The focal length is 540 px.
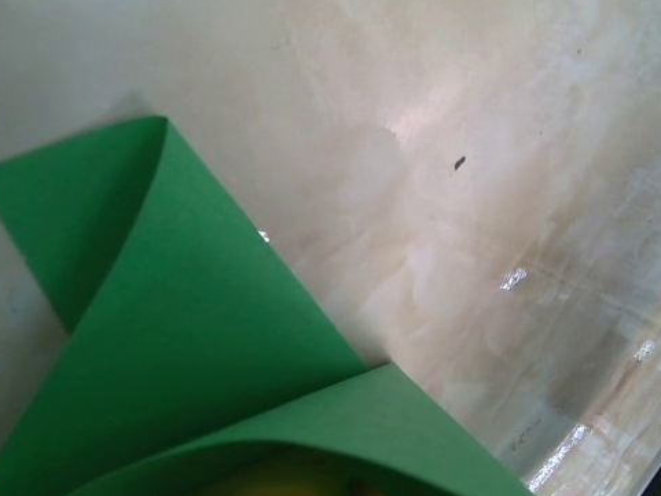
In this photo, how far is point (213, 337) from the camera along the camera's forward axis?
6.3cm

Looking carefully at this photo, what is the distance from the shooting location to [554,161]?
4.04 inches

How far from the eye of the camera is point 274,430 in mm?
61

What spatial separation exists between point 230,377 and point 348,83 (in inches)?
1.51

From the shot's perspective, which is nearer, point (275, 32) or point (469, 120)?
point (275, 32)

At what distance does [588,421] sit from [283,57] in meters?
0.191

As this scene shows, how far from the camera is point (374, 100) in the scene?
0.068m

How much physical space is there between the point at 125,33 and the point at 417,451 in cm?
5.0

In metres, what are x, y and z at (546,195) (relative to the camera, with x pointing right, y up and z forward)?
(0.043, 0.010, 0.106)

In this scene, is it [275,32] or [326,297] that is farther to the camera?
[326,297]

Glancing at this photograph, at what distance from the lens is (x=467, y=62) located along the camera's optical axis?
7.6cm

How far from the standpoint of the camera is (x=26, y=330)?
51 mm

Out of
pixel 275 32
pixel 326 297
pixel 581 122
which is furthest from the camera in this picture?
pixel 581 122

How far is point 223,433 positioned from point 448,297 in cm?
4.9

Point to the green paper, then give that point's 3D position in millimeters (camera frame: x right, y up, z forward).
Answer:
(194, 344), at (-16, -11, 62)

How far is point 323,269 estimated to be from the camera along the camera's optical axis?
73 millimetres

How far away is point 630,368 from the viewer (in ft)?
0.676

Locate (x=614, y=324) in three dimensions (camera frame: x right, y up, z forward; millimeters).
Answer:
(91, -25, 169)
